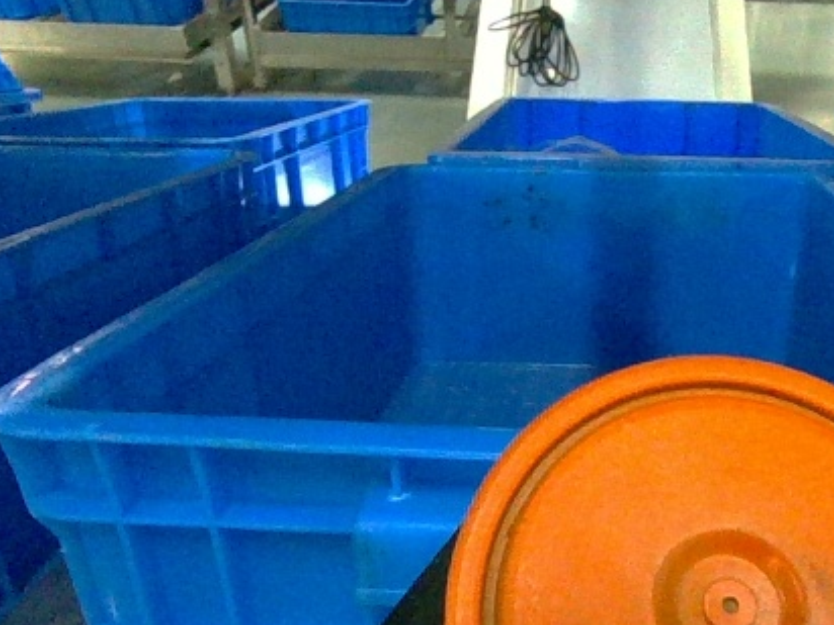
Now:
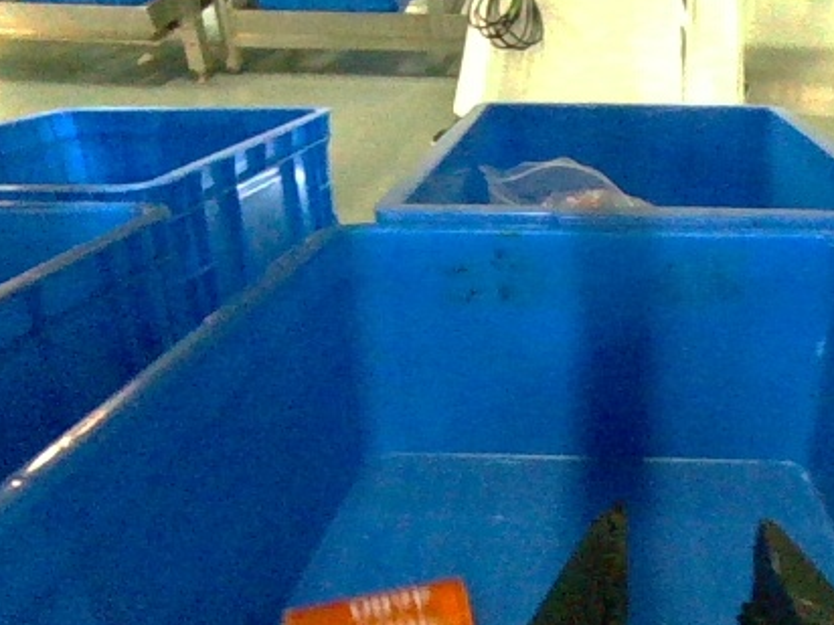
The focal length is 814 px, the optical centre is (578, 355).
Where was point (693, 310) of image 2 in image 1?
[688, 237]
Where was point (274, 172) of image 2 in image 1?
[325, 148]
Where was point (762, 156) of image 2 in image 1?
[750, 138]
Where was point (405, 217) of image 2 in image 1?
[453, 159]
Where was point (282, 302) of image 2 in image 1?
[363, 207]
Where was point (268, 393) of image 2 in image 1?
[353, 273]
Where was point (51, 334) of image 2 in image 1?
[177, 234]
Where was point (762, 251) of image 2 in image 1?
[744, 187]
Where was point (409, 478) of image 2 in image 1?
[452, 377]
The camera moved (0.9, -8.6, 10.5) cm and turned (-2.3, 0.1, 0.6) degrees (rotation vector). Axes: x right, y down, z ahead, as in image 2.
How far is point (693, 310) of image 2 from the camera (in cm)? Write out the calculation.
In image 1: (688, 237)
Lens distortion: small
Corrected for the turn = (688, 237) rotated by (2.3, -0.1, -0.6) degrees = (686, 202)
Shift in y = 202 − 310 = -108 px
Pixels from centre = 202 − 355 = -153 px
Depth = (focal length × move down − pixels from centre × move ahead) ÷ shift = (814 × (-8.6) − (-153) × 10.5) ÷ (-108) = (-7000.4 − (-1606.5)) ÷ (-108) = -5393.9 ÷ (-108) = 49.9 cm
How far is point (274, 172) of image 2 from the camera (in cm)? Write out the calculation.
In image 1: (325, 148)
Lens distortion: small
Corrected for the turn = (325, 148) rotated by (2.3, -0.1, -0.6) degrees = (318, 115)
Shift in y = 115 − 172 = -57 px
Pixels from centre = 115 − 355 = -240 px
Depth = (focal length × move down − pixels from centre × move ahead) ÷ shift = (814 × (-8.6) − (-240) × 10.5) ÷ (-57) = (-7000.4 − (-2520)) ÷ (-57) = -4480.4 ÷ (-57) = 78.6 cm
